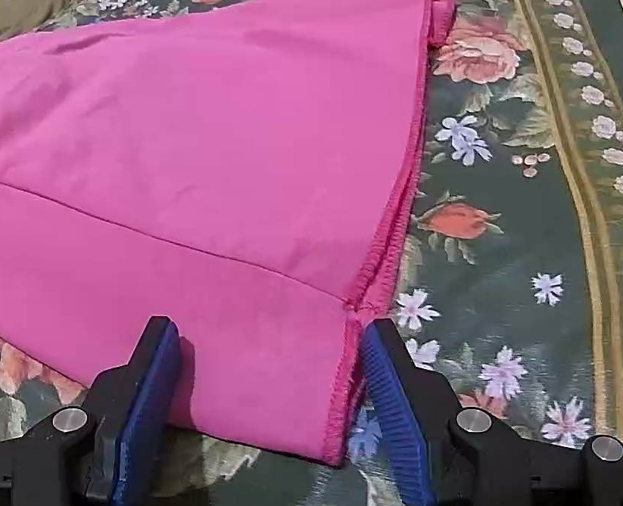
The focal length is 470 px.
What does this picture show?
It shows a gripper with blue-padded fingers at the corner of a pink fabric item lying on a floral cloth.
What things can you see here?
A pink piece of fabric, a dark green floral cloth under it, and two black gripper fingers with blue pads.
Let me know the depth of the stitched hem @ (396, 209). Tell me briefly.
Seen from the camera, the stitched hem @ (396, 209) lies at a depth of 0.153 m.
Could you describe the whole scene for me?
A bright pink piece of fabric with stitched edges lies on a dark green cloth patterned with flowers and gold stripes. Two black gripper fingers with ridged blue pads reach in from the bottom, on either side of the fabric's lower corner.
